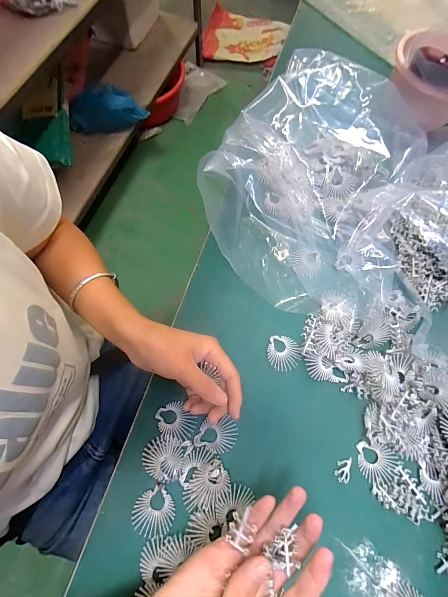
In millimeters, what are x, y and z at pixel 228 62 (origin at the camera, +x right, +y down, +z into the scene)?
(25, -1228, 1523)

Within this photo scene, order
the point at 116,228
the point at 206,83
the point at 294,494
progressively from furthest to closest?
the point at 206,83 → the point at 116,228 → the point at 294,494

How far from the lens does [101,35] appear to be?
1157 millimetres

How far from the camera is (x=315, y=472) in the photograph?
31.2 cm

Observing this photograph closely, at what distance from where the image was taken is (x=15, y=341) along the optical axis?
218 mm

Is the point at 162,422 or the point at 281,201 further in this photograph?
the point at 281,201

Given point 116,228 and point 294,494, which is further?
point 116,228

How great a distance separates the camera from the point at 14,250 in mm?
233

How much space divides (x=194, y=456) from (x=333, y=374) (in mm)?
181

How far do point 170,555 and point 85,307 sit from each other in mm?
256

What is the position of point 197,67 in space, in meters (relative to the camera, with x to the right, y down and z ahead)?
(-0.134, -1.176, 1.492)

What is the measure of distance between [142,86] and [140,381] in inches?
51.77

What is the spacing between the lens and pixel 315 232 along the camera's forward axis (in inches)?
16.12

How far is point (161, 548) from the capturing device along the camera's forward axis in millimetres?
278

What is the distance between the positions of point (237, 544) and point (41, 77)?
1.250m

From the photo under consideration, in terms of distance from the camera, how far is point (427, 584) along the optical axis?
0.937 ft

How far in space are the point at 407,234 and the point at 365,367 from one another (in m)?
0.193

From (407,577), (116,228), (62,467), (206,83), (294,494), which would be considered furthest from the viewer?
(206,83)

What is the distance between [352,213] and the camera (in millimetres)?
408

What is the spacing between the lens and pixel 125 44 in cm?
122.4

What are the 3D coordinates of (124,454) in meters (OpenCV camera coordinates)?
(-0.103, 0.162, 0.305)

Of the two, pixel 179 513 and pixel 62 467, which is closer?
pixel 179 513

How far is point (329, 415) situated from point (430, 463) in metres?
0.114
